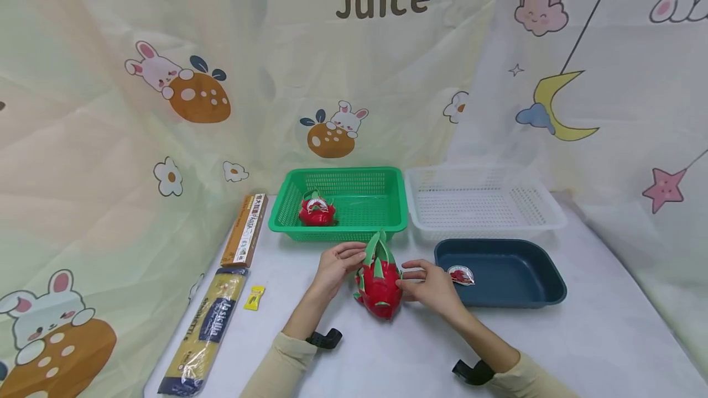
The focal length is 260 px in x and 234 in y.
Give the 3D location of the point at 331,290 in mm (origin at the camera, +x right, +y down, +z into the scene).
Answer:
(-41, 205, 516)

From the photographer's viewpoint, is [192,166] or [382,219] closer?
[192,166]

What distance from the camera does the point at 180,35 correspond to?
0.489 metres

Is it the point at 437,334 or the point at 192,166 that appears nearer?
the point at 437,334

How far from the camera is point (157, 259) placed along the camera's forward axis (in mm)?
492

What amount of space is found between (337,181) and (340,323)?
0.443 meters

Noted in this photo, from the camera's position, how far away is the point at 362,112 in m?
0.614

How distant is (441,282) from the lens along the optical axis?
45.9cm

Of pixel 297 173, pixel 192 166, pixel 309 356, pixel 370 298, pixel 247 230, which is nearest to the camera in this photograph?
pixel 309 356

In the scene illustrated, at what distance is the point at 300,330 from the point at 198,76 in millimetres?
614

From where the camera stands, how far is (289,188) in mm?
766

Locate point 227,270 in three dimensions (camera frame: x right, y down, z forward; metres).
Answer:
(-0.306, 0.197, 0.633)

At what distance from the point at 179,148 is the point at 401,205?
21.01 inches

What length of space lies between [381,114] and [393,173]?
21.2 centimetres

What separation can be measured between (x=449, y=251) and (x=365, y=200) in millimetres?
306

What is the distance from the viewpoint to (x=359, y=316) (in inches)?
22.01

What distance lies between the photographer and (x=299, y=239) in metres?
0.703

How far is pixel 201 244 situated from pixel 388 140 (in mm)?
551

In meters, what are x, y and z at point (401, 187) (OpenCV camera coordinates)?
(0.135, -0.032, 0.708)

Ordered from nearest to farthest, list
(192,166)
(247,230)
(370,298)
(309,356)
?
(309,356) → (370,298) → (192,166) → (247,230)

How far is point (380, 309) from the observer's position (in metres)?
0.509

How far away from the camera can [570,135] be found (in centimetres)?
57.9
